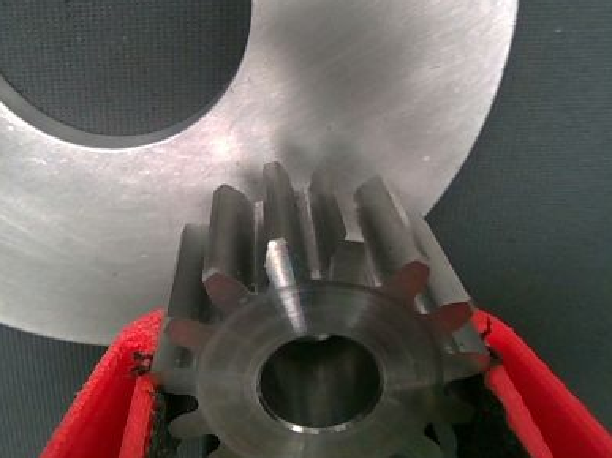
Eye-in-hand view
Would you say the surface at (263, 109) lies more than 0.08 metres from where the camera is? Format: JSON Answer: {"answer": true}
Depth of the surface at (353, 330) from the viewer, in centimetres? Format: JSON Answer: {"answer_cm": 7.5}
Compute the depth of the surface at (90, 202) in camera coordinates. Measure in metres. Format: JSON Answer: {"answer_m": 0.108}
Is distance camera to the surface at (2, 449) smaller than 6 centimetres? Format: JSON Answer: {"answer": false}
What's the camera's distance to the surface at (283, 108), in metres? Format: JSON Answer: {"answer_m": 0.102}
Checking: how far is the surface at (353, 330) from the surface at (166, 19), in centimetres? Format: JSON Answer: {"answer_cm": 6.1}
